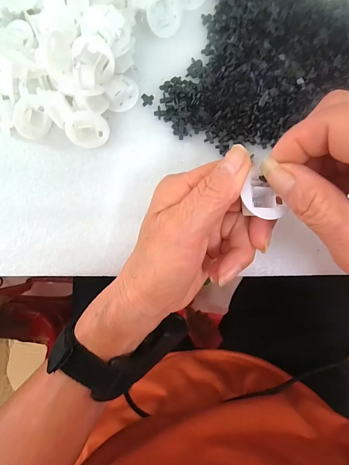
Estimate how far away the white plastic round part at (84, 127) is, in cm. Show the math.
Edges: (64, 129), (109, 129)
Physical span ≈ 3.7 cm
Span in the image = 109 - 64 = 45 px
Focal length ≈ 290 px
Depth = focal length × physical span / span in the image = 290 × 3.7 / 45 = 23.8 cm
